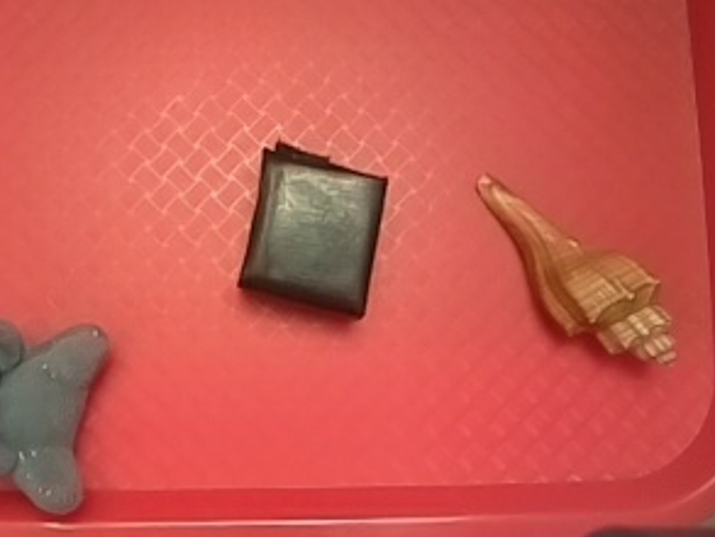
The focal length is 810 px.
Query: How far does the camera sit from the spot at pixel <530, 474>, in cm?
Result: 29.6 cm
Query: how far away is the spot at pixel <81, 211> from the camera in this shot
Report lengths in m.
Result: 0.280 m
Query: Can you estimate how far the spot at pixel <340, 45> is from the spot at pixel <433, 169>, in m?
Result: 0.057 m
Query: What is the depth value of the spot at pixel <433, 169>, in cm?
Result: 30.2 cm
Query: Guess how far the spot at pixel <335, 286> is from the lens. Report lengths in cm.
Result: 27.1 cm
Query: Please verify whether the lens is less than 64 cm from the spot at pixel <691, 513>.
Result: yes
